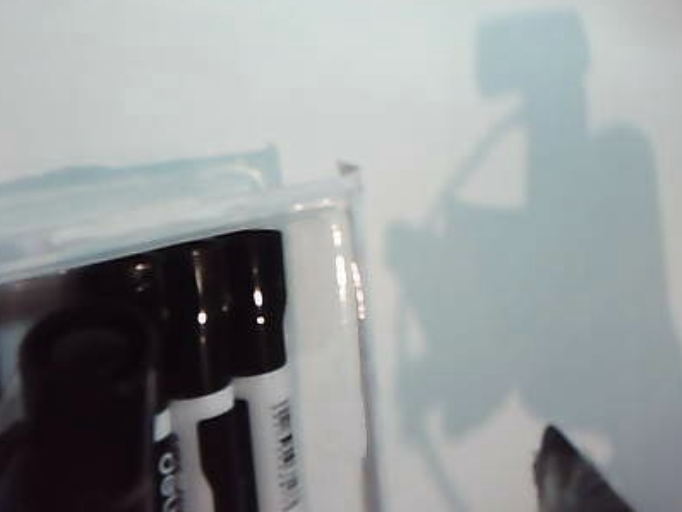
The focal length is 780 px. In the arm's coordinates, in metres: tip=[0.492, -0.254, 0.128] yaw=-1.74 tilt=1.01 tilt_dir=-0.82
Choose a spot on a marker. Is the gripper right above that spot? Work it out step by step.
Marker: pixel (273, 502)
Spot straight below the gripper: (117, 422)
Error right in the picture ~ 0.053 m
Error up in the picture ~ -0.021 m
Picture right, in the arm's axes = (cos(yaw), sin(yaw)) = (cos(-1.74), sin(-1.74)) = (-0.168, -0.986)
Picture up, in the arm's axes = (-sin(yaw), cos(yaw)) = (0.986, -0.168)
Move = error right * picture right + error up * picture up = 0.053 * (-0.168, -0.986) + (-0.021) * (0.986, -0.168) = (-0.030, -0.049) m
New position = tip + move = (0.492, -0.254) + (-0.030, -0.049) = (0.462, -0.303) m
Length of the move = sqrt((-0.030)**2 + (-0.049)**2) = 0.057 m
Lined up (within 0.02 m)? 0.057 >= 0.02, so no
